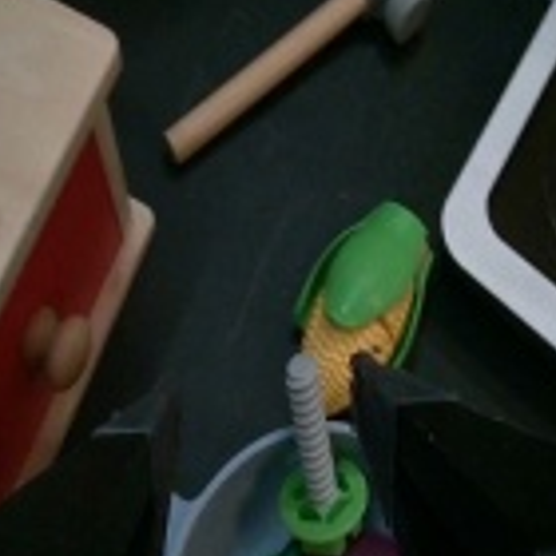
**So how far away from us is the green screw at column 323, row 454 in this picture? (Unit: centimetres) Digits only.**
23.2

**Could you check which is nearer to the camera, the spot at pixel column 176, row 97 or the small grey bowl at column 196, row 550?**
small grey bowl at column 196, row 550

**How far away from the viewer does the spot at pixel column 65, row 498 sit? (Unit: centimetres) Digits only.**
9.1

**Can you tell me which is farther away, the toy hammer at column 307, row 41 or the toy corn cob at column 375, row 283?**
toy hammer

